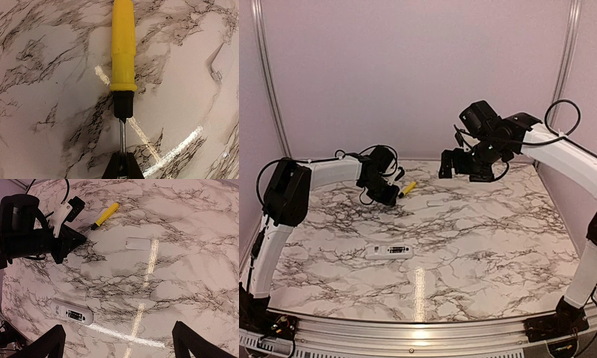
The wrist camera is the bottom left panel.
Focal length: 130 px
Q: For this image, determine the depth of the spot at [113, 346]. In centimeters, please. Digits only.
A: 30.6
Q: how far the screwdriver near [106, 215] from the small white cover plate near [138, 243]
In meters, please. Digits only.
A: 0.117
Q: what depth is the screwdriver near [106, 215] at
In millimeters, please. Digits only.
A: 328
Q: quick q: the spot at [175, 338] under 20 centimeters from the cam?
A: Yes
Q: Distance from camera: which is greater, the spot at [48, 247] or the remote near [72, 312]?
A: remote near [72, 312]
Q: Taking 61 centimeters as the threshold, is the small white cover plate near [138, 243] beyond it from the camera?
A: No
